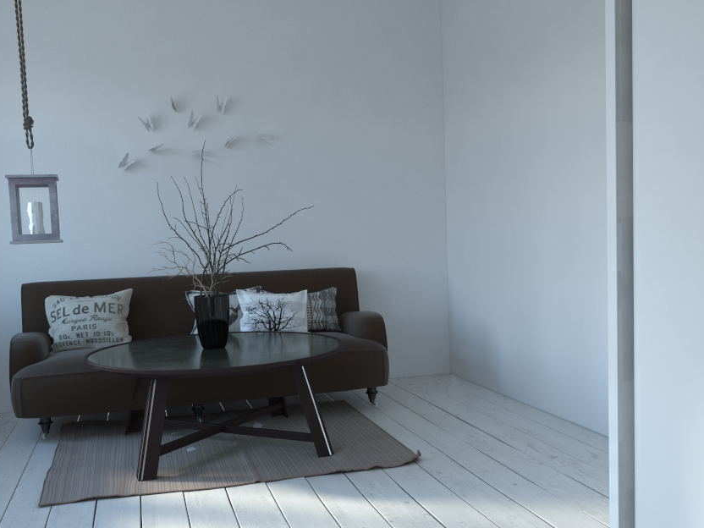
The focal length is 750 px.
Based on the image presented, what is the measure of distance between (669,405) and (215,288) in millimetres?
2635

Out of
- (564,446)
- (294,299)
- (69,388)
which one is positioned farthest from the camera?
(294,299)

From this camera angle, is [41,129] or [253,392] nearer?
[253,392]

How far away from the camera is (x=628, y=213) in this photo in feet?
5.37

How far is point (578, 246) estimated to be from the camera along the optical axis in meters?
3.94

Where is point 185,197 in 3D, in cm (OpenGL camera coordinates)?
(-111, 44, -501)

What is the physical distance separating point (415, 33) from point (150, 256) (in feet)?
8.03

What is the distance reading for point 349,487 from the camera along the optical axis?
3085 mm

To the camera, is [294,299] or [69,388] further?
[294,299]

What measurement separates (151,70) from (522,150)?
243 cm

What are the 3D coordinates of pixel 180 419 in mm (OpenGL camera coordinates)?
(-1015, -919, -4377)

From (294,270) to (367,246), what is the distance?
63 centimetres

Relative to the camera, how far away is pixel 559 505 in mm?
2822

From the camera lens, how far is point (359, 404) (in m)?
4.62

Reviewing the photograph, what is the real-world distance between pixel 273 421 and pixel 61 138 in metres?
2.28

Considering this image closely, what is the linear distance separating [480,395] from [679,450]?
3.35 metres

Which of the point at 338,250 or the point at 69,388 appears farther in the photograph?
the point at 338,250

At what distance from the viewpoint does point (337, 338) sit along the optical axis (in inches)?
157

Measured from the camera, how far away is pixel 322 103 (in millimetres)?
5259

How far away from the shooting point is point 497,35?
4704mm

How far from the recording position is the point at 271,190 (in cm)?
517

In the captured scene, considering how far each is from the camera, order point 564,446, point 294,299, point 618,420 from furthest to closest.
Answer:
1. point 294,299
2. point 564,446
3. point 618,420

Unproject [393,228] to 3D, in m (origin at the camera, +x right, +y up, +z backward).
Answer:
(0.30, 0.25, -5.43)
